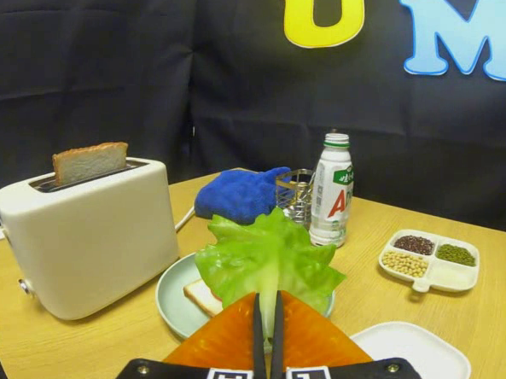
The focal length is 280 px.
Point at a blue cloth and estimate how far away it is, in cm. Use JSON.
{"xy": [239, 194], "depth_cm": 56.7}
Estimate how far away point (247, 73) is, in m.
0.94
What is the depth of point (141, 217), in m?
0.32
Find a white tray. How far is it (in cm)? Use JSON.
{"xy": [416, 353], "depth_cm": 21.0}
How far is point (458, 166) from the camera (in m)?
0.58
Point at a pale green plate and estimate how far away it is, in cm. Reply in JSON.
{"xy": [169, 298], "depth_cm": 29.0}
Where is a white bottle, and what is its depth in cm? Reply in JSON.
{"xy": [334, 190], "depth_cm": 43.0}
